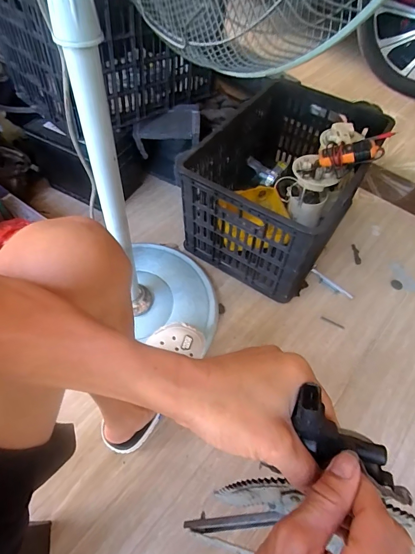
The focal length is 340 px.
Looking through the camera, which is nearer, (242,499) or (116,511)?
(242,499)

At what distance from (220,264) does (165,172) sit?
36.8 cm

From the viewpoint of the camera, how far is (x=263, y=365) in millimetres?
238

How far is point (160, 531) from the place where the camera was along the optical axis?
0.58 m

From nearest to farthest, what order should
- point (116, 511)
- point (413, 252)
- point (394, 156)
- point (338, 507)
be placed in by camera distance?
point (338, 507), point (116, 511), point (413, 252), point (394, 156)

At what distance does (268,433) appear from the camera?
0.706 ft

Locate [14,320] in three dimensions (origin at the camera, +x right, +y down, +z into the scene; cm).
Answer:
(-13.5, 3.0, 23.8)

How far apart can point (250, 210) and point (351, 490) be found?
0.53 meters

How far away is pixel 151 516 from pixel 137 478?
64 mm

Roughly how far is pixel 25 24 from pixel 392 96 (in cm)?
131.2

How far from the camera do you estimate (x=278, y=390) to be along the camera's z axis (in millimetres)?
229

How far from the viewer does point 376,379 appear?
73.9 cm

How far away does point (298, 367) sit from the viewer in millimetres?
240

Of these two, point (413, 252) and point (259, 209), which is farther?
point (413, 252)

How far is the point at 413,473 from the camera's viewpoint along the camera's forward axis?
627mm

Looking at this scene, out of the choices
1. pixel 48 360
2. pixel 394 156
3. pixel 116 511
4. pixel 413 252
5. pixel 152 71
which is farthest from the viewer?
pixel 394 156

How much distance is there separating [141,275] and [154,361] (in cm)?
60.7

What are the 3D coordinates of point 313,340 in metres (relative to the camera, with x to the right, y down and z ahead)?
(0.250, 0.149, 0.799)

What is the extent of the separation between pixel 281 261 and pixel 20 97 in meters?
0.75

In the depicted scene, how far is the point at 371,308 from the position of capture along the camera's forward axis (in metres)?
0.83

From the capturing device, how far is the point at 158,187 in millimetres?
1031

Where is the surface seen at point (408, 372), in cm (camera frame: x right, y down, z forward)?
(43.9, 20.9, 74.3)

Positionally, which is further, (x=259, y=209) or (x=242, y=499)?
(x=259, y=209)
